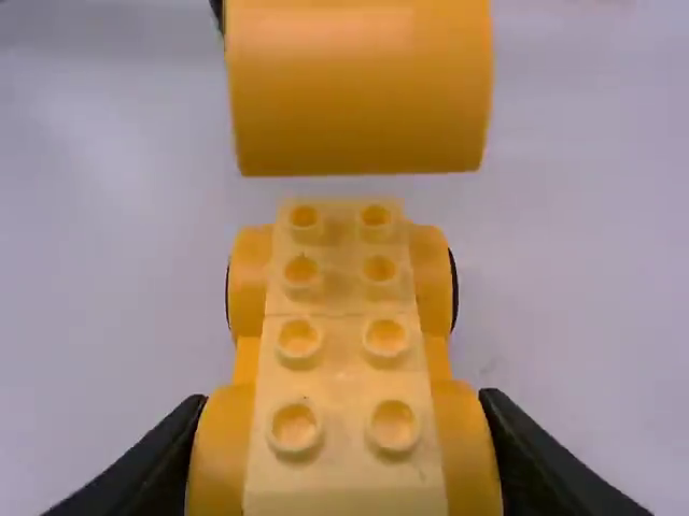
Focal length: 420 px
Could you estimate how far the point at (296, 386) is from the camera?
6.8 cm
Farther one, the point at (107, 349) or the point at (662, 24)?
the point at (662, 24)
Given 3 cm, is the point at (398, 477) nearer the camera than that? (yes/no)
no
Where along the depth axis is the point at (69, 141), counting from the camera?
19.2 cm
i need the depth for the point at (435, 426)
6.4 cm
